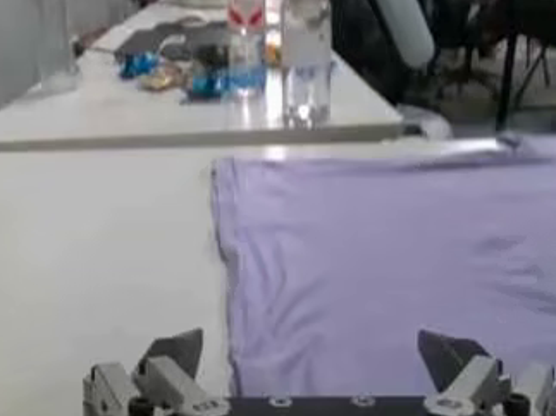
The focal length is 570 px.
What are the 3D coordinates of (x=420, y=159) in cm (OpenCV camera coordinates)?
(15.5, -5.3, 61.6)

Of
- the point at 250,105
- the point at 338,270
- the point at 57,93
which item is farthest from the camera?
the point at 57,93

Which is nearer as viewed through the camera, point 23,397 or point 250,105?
point 23,397

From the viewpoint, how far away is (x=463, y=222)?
49.0 centimetres

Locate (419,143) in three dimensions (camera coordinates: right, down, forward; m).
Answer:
(0.170, -0.078, 0.684)

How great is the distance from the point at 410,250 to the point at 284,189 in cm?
15.2

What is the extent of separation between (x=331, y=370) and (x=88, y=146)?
0.512 meters

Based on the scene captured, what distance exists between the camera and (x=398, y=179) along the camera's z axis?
577mm

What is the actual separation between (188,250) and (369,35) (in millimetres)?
2544

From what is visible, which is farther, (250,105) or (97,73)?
(97,73)

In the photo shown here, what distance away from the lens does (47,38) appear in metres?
0.922

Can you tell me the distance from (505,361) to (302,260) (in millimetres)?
164

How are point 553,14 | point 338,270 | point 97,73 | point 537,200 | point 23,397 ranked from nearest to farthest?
point 23,397
point 338,270
point 537,200
point 97,73
point 553,14

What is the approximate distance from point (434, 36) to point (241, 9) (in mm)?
3274

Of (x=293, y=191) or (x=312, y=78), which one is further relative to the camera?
(x=312, y=78)

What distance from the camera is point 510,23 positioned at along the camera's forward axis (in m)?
2.981

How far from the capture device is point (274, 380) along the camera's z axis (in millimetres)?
317

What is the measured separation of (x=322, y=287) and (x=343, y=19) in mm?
2778

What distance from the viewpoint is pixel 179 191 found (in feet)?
1.840

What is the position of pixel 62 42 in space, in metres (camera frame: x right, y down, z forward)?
(-0.356, -0.275, 0.935)

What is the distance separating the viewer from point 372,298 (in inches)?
15.32

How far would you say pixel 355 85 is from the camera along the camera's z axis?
96.0 cm

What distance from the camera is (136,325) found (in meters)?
0.367
